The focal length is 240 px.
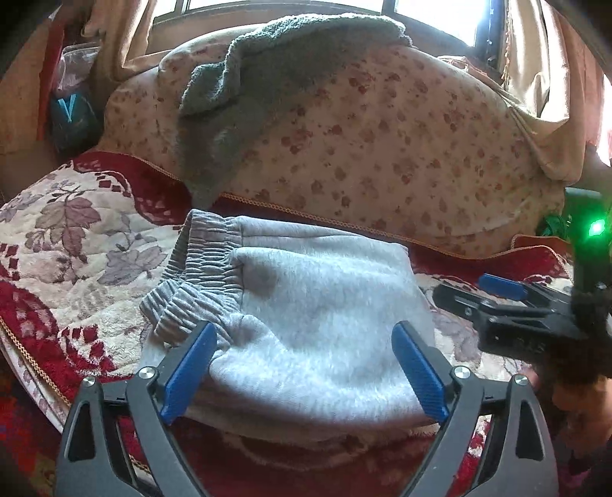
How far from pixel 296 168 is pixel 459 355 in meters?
0.462

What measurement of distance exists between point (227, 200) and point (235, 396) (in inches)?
17.44

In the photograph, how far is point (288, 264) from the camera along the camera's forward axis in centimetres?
18.0

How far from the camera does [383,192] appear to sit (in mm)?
486

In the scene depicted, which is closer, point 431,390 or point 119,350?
point 431,390

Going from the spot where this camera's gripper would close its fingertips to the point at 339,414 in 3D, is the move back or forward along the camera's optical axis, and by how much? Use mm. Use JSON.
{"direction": "back", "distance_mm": 24}

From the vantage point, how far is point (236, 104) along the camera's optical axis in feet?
1.410

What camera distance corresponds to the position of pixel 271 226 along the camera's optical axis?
0.760ft

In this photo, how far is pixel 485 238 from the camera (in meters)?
0.489

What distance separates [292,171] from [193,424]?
477 mm

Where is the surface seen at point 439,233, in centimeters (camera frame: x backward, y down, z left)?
(-49.3, -5.6, -32.1)

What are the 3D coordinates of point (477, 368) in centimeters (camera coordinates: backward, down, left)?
(-23.7, 15.8, -24.4)

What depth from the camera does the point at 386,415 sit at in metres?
0.108

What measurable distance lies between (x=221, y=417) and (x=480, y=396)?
0.156m

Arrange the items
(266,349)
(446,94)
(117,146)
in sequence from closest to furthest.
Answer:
(266,349), (446,94), (117,146)

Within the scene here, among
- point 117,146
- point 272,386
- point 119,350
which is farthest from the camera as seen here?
point 117,146

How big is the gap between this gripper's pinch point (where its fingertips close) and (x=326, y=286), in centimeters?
4.8

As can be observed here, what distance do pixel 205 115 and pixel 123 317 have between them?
18.25 inches

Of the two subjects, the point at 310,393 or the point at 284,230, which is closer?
the point at 310,393

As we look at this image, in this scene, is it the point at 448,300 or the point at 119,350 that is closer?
the point at 448,300

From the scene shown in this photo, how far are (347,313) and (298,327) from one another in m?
0.036

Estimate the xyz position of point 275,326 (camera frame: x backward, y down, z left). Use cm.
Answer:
(-16.4, 5.0, 2.1)

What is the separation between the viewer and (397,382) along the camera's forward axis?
5.11 inches

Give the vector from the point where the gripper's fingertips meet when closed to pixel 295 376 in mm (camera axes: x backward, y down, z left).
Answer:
(8, 34, 5)

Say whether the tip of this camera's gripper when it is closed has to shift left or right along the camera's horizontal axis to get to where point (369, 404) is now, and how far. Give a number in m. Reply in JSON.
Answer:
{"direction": "right", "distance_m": 0.038}

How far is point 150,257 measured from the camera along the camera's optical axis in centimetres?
34.2

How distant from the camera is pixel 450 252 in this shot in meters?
0.506
